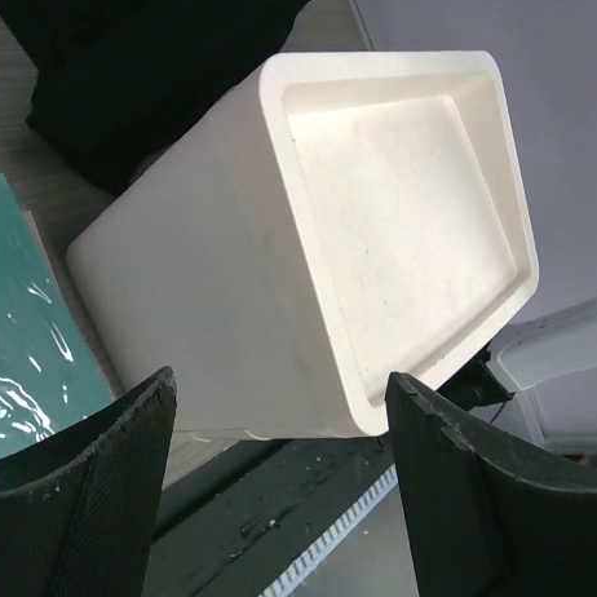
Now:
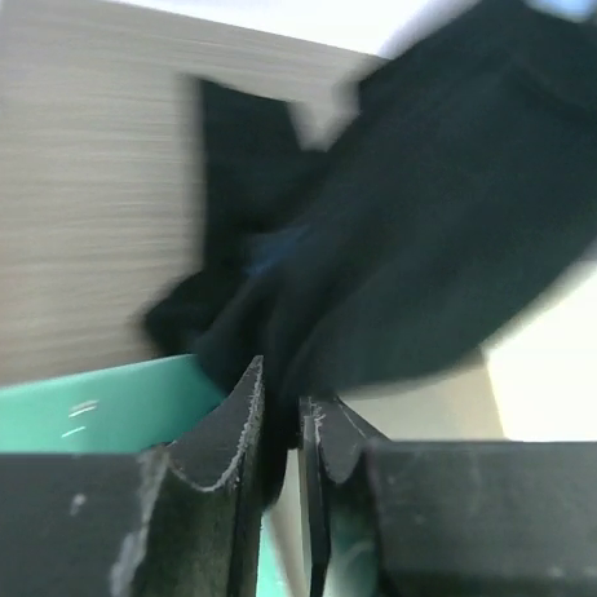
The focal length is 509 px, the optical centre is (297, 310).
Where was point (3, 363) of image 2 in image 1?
out of view
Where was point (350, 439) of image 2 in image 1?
on the gripper
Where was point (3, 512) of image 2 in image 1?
on the gripper
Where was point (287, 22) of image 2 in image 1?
out of view
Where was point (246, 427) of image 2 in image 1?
on the gripper
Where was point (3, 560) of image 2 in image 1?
on the gripper
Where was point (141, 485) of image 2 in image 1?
on the gripper
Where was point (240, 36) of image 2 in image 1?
out of view
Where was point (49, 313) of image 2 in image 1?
out of view
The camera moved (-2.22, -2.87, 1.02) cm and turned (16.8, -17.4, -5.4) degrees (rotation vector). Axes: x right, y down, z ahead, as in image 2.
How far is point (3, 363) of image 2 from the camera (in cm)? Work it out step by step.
Same point in image 1: out of view, so can't triangulate
Depth: about 38.2 cm
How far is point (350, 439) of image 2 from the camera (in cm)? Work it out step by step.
Same point in image 1: it moves with the camera, so can't triangulate
Depth: about 9.0 cm
